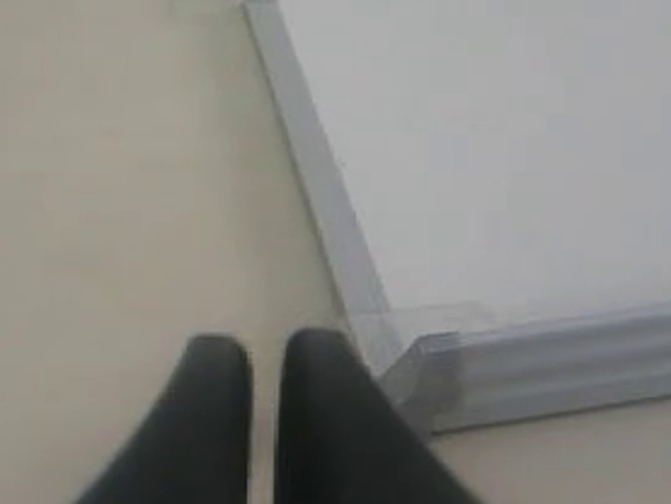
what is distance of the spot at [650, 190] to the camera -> I'd estimate 0.430 m.
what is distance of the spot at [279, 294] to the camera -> I'd estimate 0.395 m.
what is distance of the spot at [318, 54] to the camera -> I'd estimate 0.509 m.
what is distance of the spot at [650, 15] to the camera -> I'd estimate 0.526 m.
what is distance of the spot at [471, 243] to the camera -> I'd estimate 0.411 m.
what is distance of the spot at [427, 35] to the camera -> I'd estimate 0.518 m.
